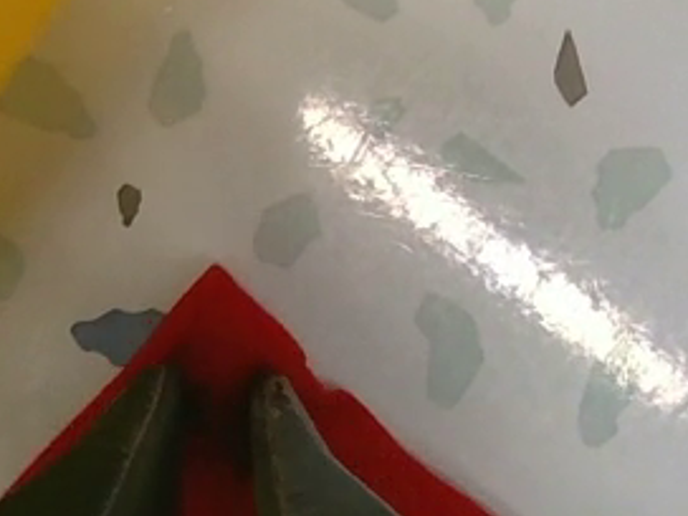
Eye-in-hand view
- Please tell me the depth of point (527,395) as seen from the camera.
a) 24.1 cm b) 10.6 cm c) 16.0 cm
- c) 16.0 cm
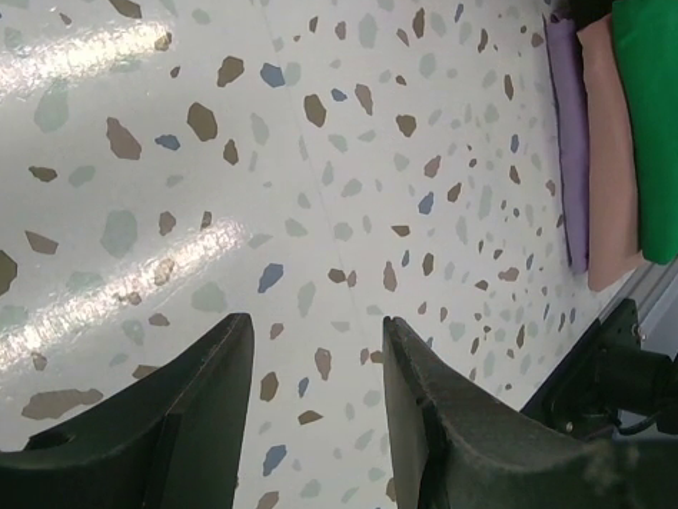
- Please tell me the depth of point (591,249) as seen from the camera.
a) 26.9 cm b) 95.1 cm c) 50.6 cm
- c) 50.6 cm
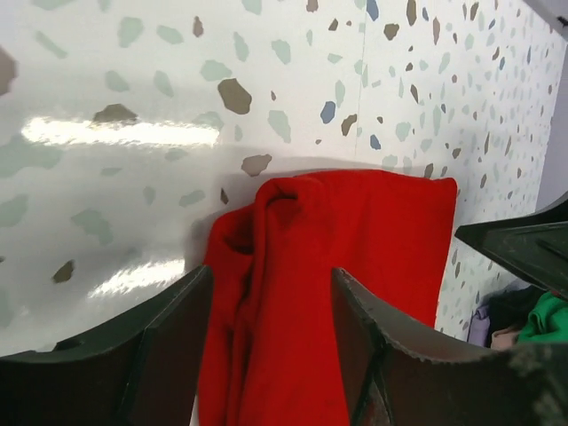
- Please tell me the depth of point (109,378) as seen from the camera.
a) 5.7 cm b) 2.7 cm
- a) 5.7 cm
